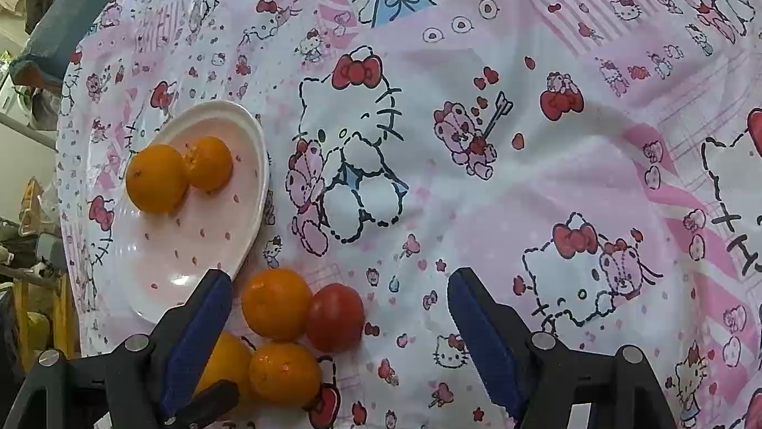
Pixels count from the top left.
Tell me which way the plate near (165, 254) should move sideways to be centred in the frame.
(A) right (B) left
=> (A)
the spot where the red tomato near (336, 318) is: what camera-relative move (left/right, up/down, forward/back) gets the plate near (165, 254) there?
(A) left 16 cm, down 1 cm, back 11 cm (B) right 16 cm, down 1 cm, back 11 cm
=> (B)
Is a gripper opening of 6 cm too small to fit around the red tomato near (336, 318)?
(A) No (B) Yes
=> (A)
